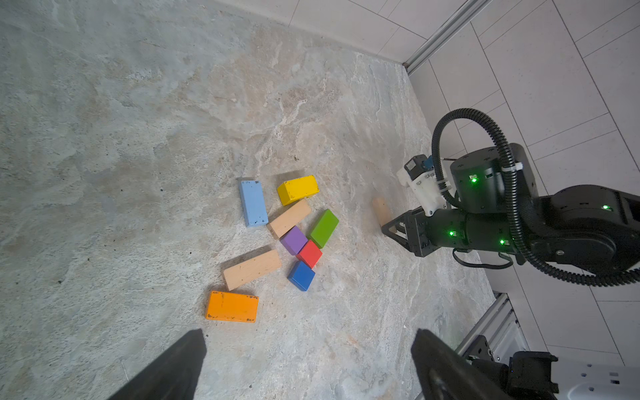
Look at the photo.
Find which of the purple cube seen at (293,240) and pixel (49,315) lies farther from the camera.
The purple cube seen at (293,240).
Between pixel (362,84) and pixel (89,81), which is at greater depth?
Pixel (362,84).
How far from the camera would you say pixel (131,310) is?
Approx. 23.0 cm.
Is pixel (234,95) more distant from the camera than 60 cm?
No.
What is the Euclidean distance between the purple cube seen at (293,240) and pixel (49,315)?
Approx. 25.3 cm.
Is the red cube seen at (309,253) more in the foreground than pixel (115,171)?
No.
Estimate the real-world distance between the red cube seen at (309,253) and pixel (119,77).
Approx. 32.9 cm.
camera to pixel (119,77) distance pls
Approx. 28.2 cm.
